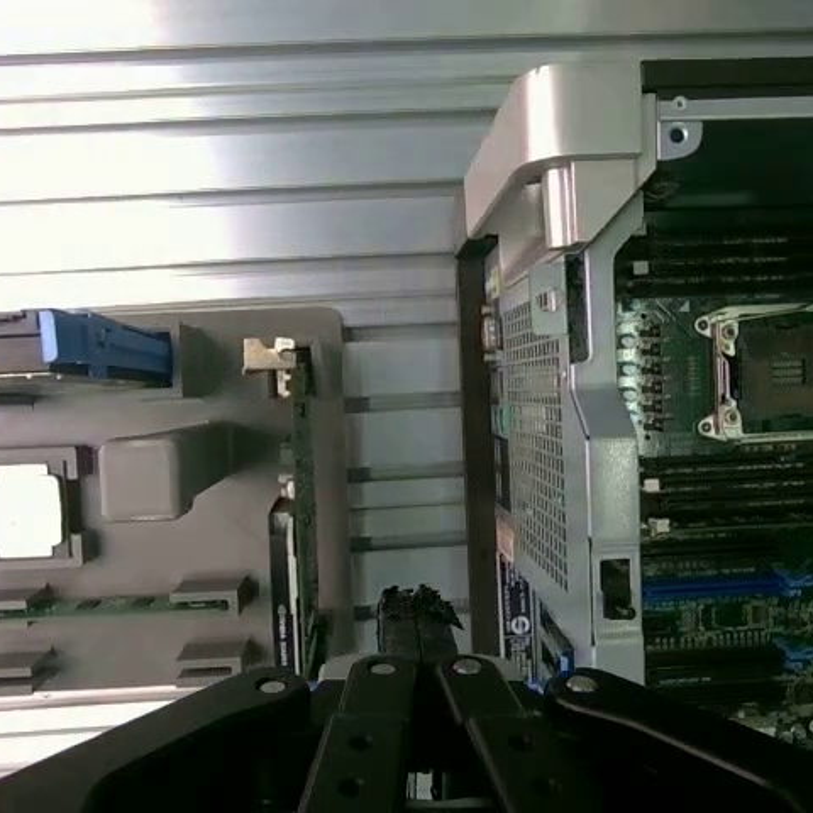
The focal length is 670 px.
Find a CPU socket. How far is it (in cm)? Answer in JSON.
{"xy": [790, 371], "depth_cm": 36.4}
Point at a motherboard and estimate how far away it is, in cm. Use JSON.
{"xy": [771, 329], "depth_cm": 36.3}
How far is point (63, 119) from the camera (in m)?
0.37
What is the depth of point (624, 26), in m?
0.37
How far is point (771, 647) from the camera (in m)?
0.37
